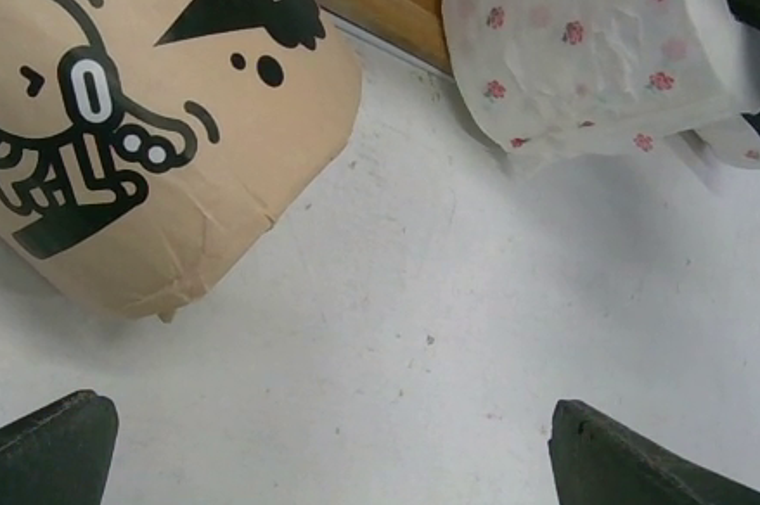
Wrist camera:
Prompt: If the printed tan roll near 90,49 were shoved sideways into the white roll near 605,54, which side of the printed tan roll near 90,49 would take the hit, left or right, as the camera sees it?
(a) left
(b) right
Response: (b)

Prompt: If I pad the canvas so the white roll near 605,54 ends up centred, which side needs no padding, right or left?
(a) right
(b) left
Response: (b)

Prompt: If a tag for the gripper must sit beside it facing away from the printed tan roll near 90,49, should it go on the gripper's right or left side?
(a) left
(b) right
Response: (b)

